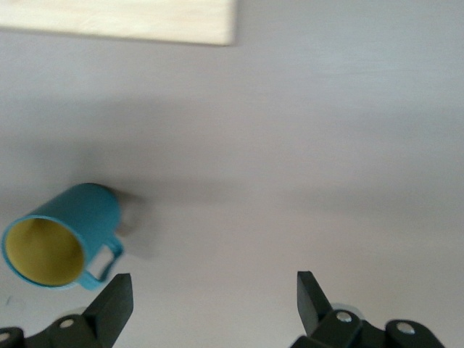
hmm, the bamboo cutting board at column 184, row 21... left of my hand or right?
Left
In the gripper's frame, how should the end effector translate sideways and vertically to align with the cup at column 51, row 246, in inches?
Left by 7.5 inches, down by 1.4 inches
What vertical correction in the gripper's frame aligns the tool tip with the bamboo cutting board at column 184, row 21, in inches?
Up by 7.8 inches
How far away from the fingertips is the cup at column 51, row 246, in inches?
9.5 inches
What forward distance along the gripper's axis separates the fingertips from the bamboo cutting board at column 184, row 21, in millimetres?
139 millimetres
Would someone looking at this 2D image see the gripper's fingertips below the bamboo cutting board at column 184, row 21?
Yes
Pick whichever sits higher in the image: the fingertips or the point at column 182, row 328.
The fingertips
